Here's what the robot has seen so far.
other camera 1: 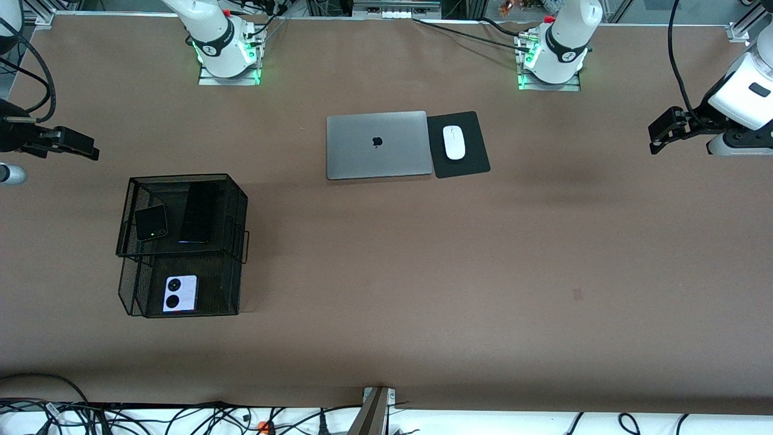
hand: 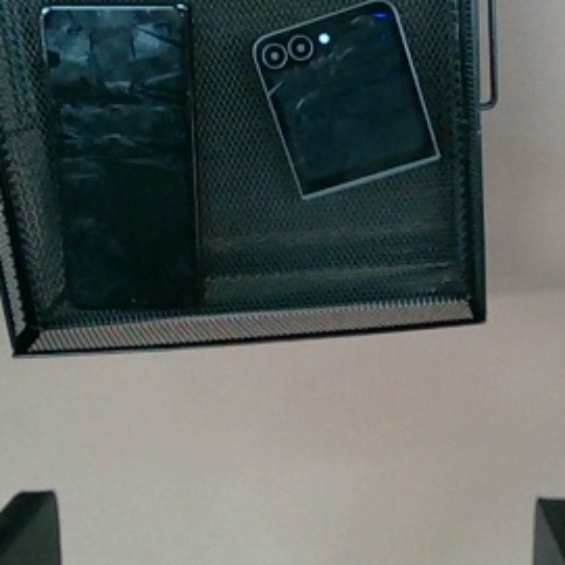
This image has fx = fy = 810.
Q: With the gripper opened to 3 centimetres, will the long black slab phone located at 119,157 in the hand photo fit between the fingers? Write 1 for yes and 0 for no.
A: 0
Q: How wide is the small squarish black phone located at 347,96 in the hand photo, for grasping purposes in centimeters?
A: That'd be about 7.6 centimetres.
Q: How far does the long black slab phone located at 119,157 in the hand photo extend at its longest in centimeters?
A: Around 15.4 centimetres long.
